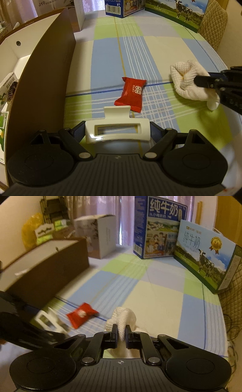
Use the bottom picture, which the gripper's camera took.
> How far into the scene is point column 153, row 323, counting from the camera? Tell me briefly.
Point column 153, row 323 is at a depth of 9.1 inches.
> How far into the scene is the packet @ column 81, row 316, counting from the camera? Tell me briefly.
The packet @ column 81, row 316 is at a depth of 8.9 inches.
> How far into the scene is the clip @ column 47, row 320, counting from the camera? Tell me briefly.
The clip @ column 47, row 320 is at a depth of 8.1 inches.
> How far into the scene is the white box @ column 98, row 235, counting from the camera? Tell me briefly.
The white box @ column 98, row 235 is at a depth of 14.1 inches.
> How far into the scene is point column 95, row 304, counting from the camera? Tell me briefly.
Point column 95, row 304 is at a depth of 10.6 inches.
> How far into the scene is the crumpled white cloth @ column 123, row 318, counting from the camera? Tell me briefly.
The crumpled white cloth @ column 123, row 318 is at a depth of 5.0 inches.
